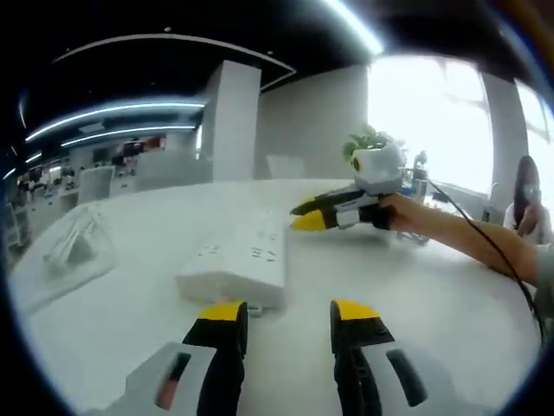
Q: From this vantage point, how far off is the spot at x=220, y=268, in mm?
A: 116mm
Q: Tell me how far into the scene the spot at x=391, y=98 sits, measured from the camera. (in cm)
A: 154.4cm
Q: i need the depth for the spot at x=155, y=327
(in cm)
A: 8.5cm
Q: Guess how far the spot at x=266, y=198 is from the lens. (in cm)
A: 46.8cm
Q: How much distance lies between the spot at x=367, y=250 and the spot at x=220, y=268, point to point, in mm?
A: 188mm
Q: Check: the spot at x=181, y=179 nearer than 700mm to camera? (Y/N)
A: N
